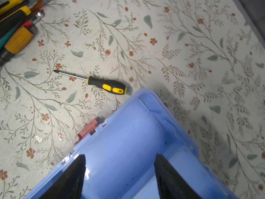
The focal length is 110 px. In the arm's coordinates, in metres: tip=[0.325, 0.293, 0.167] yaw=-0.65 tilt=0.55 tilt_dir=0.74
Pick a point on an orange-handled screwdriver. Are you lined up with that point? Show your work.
Orange-handled screwdriver: at (18, 39)
Spot straight below the gripper: (112, 127)
Offset right in the picture ≈ -0.184 m
Offset up in the picture ≈ 0.164 m
Picture right, in the arm's axes = (cos(yaw), sin(yaw)) = (cos(-0.65), sin(-0.65)) = (0.796, -0.605)
Picture up, in the arm's axes = (-sin(yaw), cos(yaw)) = (0.605, 0.796)
Move = offset right * picture right + offset up * picture up = -0.184 * (0.796, -0.605) + 0.164 * (0.605, 0.796) = (-0.047, 0.242) m
Goal = tip + move = (0.325, 0.293) + (-0.047, 0.242) = (0.278, 0.535) m
Distance to move = sqrt((-0.047)^2 + 0.242^2) = 0.247 m
Lined up (within 0.02 m)? 0.247 >= 0.02, so no
